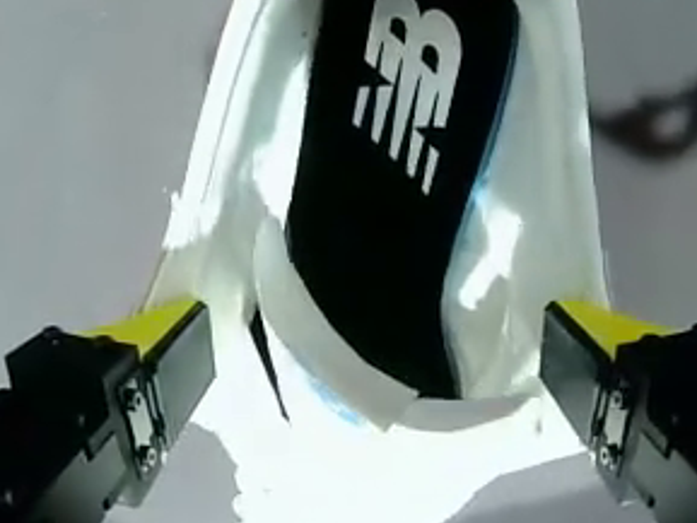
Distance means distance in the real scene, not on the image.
Tell me the distance between the spot at (x=126, y=225) and the spot at (x=124, y=42). 8.3 cm
How far do you reckon the spot at (x=8, y=133) is from the spot at (x=621, y=261)? 29.5 cm
How far into the scene is the spot at (x=8, y=133), counting from the camera? 21.1 cm
Tell which is farther away: the spot at (x=124, y=42) or the spot at (x=126, y=225). the spot at (x=126, y=225)
Need depth of the spot at (x=230, y=331) from the camera. 13.7 cm
How far apart, point to point, are the spot at (x=194, y=71) and the spot at (x=230, y=331)? 11.0 cm
What's the distance from my viewpoint to the spot at (x=621, y=261)? 20.3 cm
